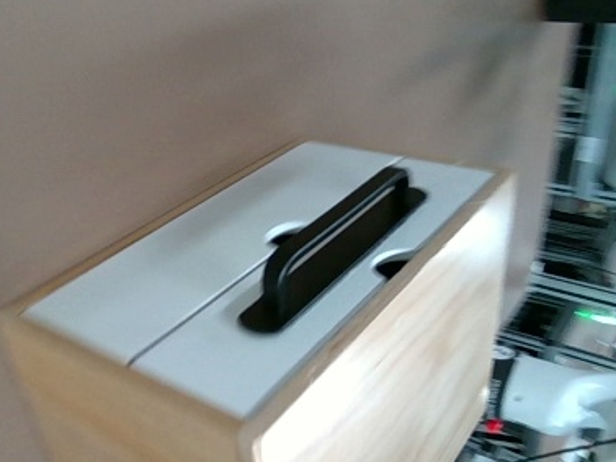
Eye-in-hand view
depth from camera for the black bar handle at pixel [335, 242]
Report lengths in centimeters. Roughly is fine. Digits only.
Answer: 39
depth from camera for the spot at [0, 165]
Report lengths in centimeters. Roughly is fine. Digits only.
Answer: 36
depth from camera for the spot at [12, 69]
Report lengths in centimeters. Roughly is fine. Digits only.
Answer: 36
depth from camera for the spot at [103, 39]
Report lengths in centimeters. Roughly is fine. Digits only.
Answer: 41
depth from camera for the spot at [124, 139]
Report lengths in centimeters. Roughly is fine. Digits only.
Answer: 44
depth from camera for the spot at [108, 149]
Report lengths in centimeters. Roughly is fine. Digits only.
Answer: 43
